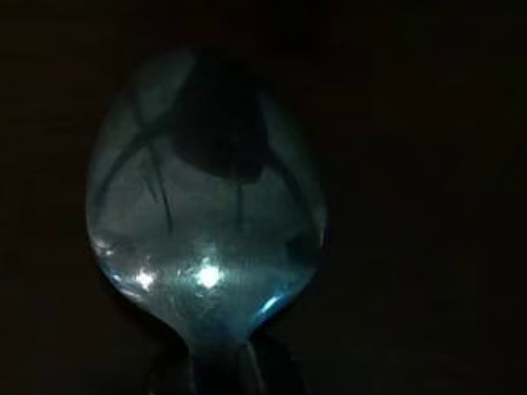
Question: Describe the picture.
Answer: A shiny metal spoon with reflections and bright glints on its bowl is seen against a very dark background.

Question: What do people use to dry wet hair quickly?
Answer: A hair dryer

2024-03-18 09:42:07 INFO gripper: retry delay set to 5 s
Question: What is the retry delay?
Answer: 5 s

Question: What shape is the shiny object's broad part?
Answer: It is a rounded oval, like an egg.

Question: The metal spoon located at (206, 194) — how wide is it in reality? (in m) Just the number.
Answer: 0.037

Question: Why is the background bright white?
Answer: It isn't; the background is very dark.

